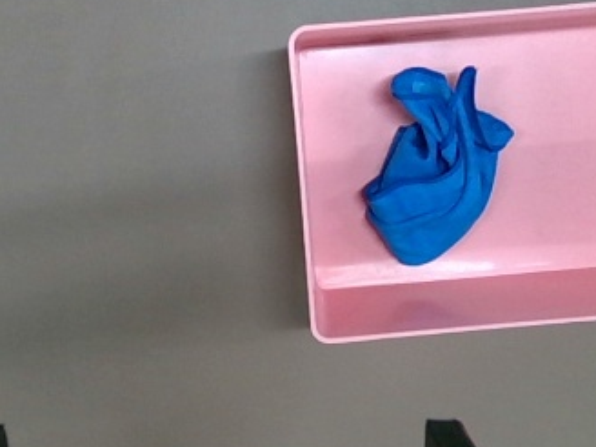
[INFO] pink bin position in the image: 515,306
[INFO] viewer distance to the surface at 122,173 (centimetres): 61.4
